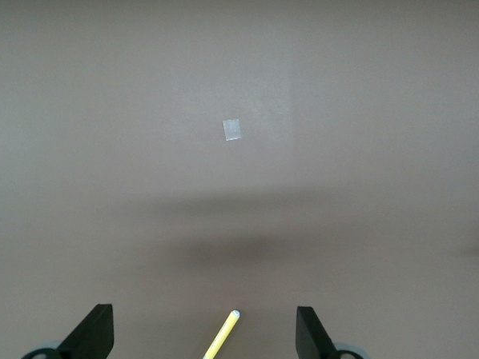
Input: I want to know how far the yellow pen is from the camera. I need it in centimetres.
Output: ~50.9 centimeters
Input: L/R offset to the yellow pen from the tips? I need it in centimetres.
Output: 2.5 centimeters to the right
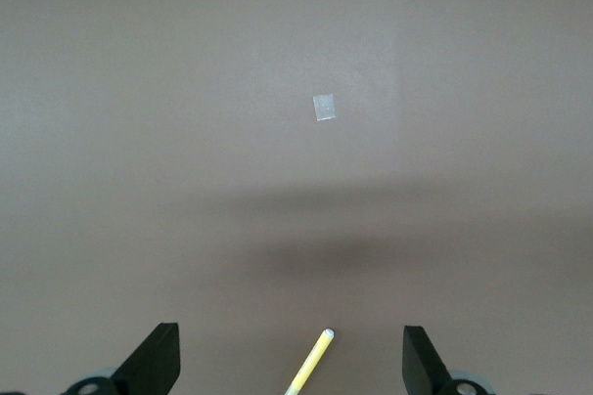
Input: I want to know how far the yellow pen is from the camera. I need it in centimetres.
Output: ~50.8 centimeters
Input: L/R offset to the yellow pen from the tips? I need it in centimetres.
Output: 2.5 centimeters to the right
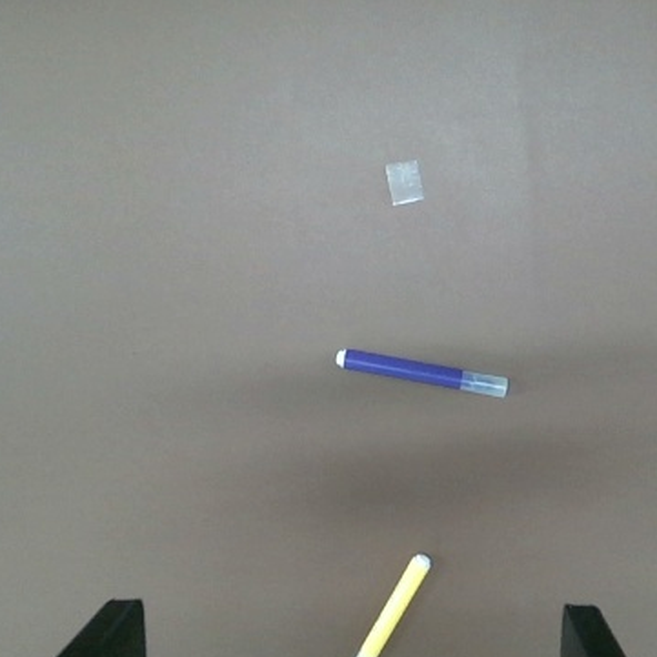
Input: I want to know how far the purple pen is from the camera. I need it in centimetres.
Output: ~54.7 centimeters
